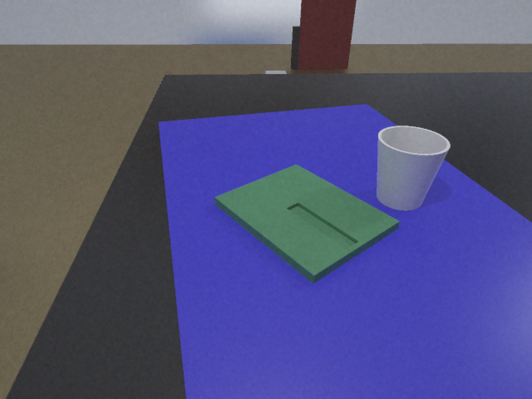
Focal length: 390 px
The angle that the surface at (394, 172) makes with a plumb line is 8 degrees.
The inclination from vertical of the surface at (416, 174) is 9 degrees.
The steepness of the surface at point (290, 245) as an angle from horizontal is 0 degrees.
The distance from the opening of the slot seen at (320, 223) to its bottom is 5 millimetres.
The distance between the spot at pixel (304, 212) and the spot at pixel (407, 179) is 115 millimetres.
